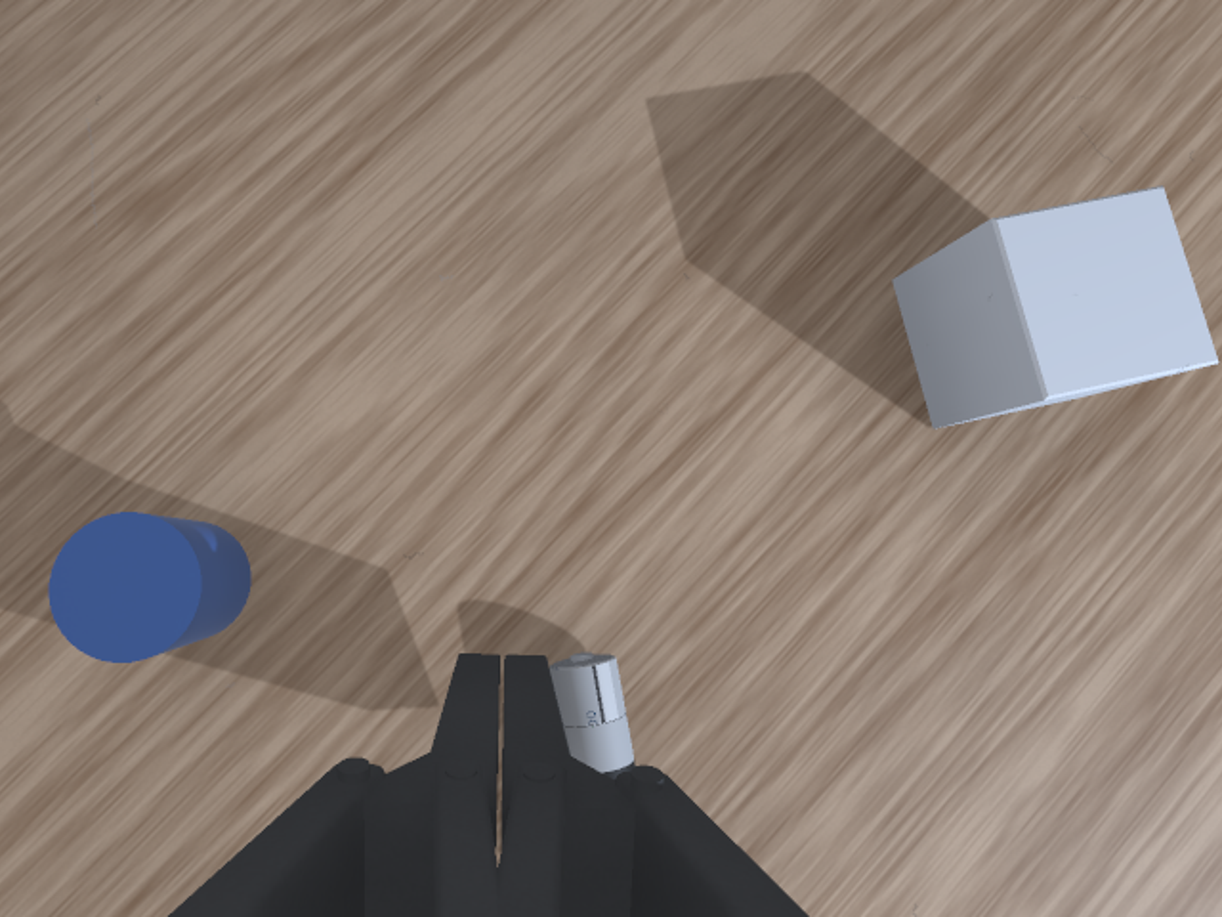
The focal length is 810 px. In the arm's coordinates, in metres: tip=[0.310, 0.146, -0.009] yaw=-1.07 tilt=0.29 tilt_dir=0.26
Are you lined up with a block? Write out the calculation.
Block: pixel (1053, 308)
Spot straight below the gripper: (496, 697)
Error right in the picture: about 0.104 m
Error up in the picture: about 0.081 m
Picture right, in the arm's axes = (cos(yaw), sin(yaw)) = (cos(-1.07), sin(-1.07)) = (0.480, -0.877)
Picture up, in the arm's axes = (-sin(yaw), cos(yaw)) = (0.877, 0.480)
Move = error right * picture right + error up * picture up = 0.104 * (0.480, -0.877) + 0.081 * (0.877, 0.480) = (0.121, -0.052) m
Goal = tip + move = (0.310, 0.146) + (0.121, -0.052) = (0.431, 0.094) m
Length of the move = sqrt(0.121^2 + (-0.052)^2) = 0.132 m
Lined up (within 0.02 m)? 0.132 >= 0.02, so no
